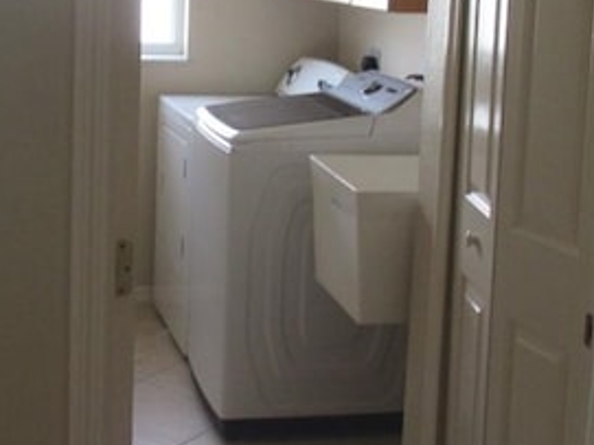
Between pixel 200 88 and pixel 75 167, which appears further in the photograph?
pixel 200 88

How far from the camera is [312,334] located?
3750mm

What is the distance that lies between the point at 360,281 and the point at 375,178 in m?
0.32

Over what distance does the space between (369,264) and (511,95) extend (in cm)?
84

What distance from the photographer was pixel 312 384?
377cm

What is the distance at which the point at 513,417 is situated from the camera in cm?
243

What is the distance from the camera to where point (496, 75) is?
2418mm

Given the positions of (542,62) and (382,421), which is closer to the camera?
(542,62)

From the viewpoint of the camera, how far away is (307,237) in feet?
12.1

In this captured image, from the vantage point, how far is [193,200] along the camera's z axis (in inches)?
161

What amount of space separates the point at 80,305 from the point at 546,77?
1033 millimetres

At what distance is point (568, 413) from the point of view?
7.25ft

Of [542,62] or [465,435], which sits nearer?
[542,62]

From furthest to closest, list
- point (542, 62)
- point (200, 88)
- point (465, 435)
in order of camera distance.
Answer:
point (200, 88)
point (465, 435)
point (542, 62)

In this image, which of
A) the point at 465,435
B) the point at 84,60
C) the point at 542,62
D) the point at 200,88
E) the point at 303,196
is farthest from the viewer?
the point at 200,88

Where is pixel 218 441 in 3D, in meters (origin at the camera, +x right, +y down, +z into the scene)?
(-0.25, 0.68, 3.71)

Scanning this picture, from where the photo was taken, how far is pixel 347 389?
12.5 feet

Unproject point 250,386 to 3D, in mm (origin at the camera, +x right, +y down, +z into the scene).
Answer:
(-146, 512, 3713)

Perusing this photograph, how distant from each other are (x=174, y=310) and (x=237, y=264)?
36.1 inches

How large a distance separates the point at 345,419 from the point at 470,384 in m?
1.24

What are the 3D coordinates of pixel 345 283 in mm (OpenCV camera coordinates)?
(130, 165, 3225)

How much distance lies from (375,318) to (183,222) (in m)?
1.35

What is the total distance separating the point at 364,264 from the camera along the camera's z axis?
307 cm
